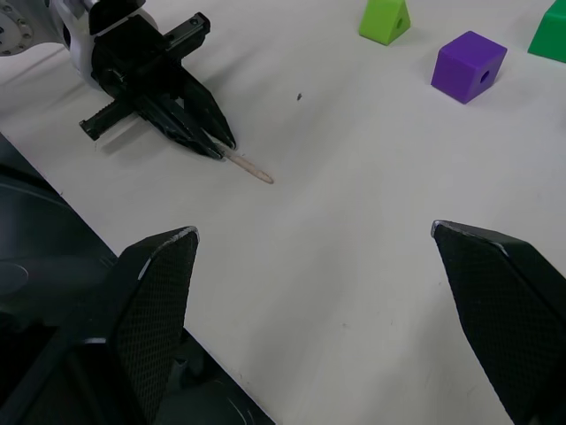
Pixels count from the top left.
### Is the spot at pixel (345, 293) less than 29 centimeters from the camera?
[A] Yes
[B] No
A

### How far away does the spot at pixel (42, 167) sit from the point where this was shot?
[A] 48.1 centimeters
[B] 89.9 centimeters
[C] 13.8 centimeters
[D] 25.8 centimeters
D

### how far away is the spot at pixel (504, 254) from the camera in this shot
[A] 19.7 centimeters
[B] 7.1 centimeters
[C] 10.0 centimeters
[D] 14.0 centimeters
B

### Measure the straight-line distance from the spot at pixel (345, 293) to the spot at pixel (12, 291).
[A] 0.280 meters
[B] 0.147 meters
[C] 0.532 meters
A

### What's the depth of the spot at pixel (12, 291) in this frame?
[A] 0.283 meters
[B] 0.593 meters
A

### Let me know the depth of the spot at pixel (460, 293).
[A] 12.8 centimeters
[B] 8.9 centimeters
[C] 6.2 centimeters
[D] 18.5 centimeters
B

